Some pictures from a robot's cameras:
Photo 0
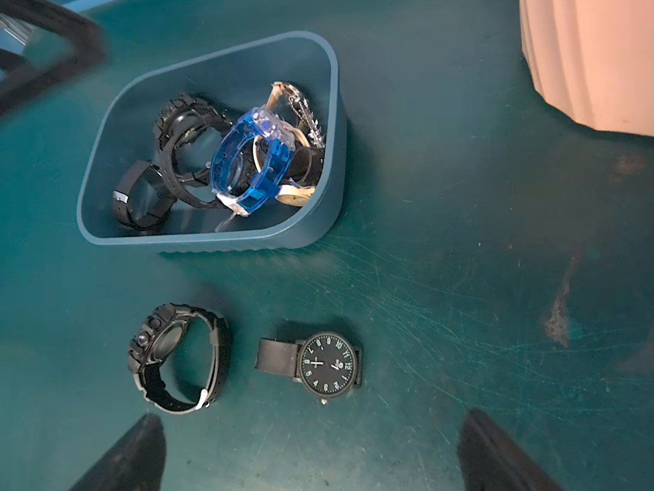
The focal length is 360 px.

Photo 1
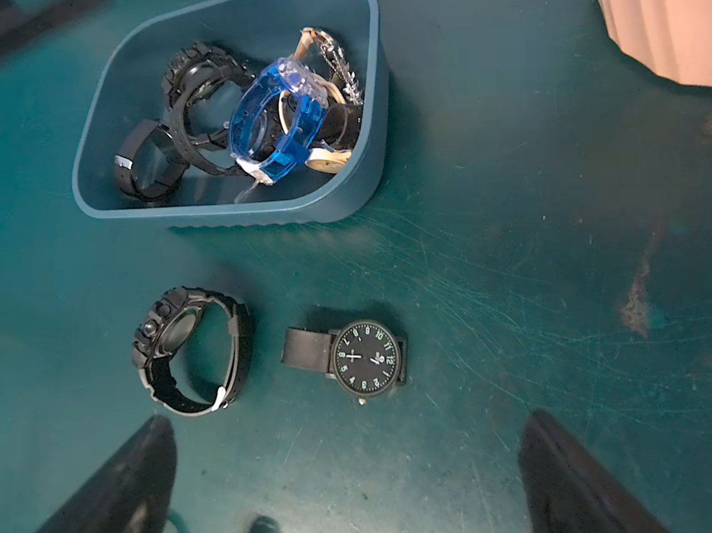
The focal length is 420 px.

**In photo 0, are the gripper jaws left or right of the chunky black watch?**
right

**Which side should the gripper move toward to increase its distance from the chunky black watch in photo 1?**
right

